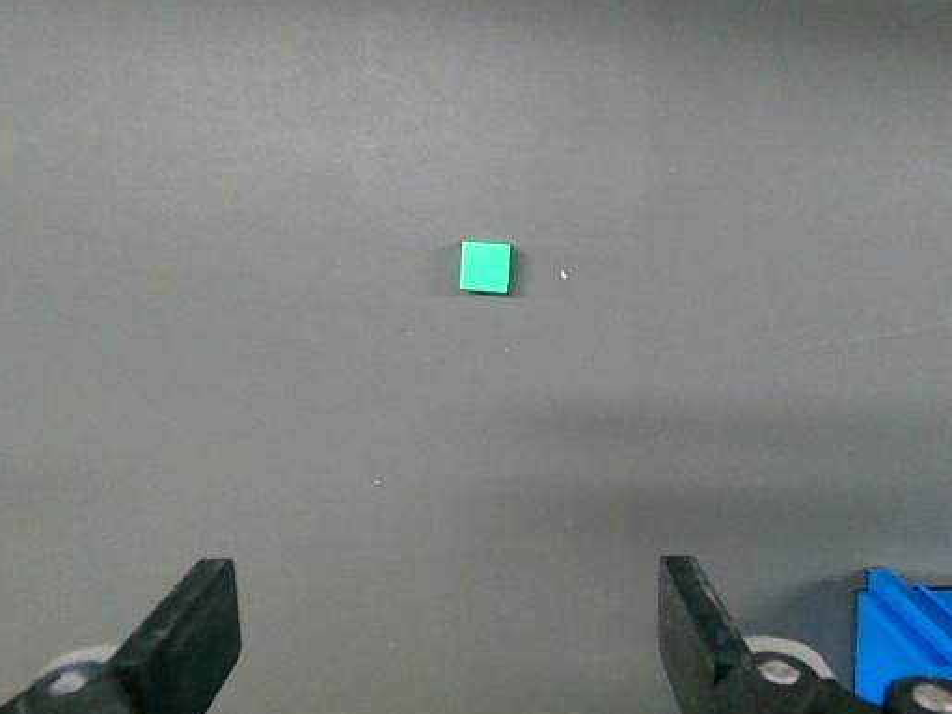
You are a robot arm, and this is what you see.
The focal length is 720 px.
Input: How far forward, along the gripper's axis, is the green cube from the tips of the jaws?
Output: Roughly 394 mm ahead of the tips.
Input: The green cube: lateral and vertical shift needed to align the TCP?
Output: Just 0 mm right and 83 mm up.
